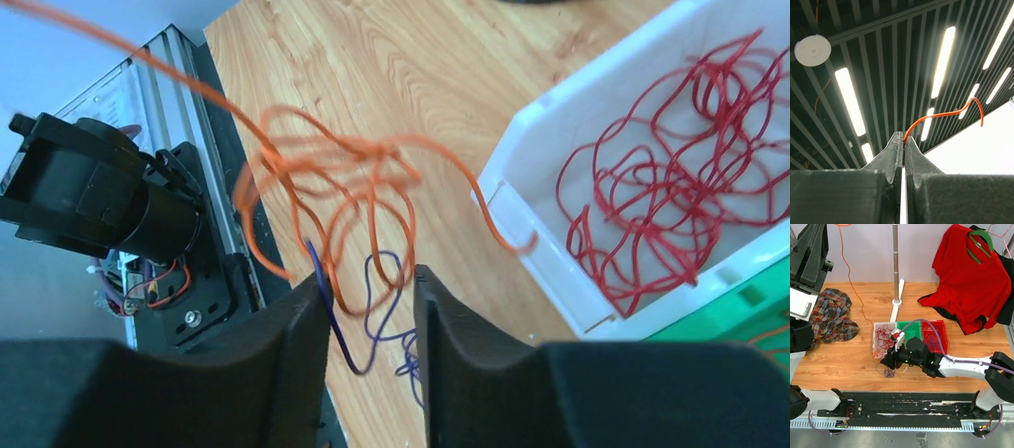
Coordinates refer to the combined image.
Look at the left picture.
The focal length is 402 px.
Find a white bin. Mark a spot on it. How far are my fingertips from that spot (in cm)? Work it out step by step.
Where the fingertips would meet: pixel (374, 274), depth ≈ 14.9 cm
White bin: pixel (550, 140), depth ≈ 23.0 cm
Forward = object depth − fingertip depth = 23.0 − 14.9 = 8.1 cm
Right of the fingertips ≈ 9.7 cm
Down from the fingertips ≈ -6.6 cm
Distance = √(forward² + right² + down²) = √(8.1² + 9.7² + (-6.6)²) = 14.3 cm
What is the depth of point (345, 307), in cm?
28.8
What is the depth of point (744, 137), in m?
0.228
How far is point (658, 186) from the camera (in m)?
0.240
